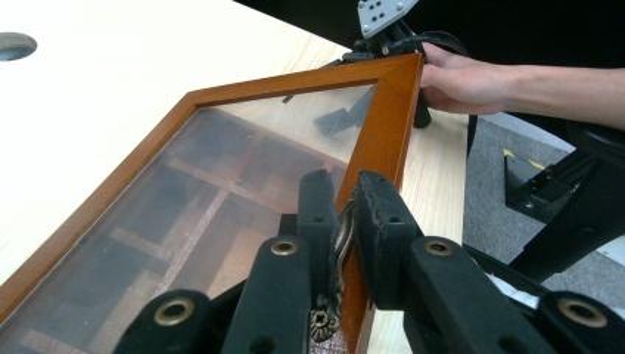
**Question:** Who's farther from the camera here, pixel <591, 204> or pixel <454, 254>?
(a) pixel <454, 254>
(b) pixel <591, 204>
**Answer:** (b) pixel <591, 204>

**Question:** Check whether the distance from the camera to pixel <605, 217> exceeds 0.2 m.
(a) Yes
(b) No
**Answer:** (a) Yes

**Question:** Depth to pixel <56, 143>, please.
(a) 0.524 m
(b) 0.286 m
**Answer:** (b) 0.286 m

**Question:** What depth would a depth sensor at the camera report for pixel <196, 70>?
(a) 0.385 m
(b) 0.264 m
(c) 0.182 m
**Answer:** (a) 0.385 m

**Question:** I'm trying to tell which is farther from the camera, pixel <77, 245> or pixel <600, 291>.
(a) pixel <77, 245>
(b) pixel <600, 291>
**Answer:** (b) pixel <600, 291>

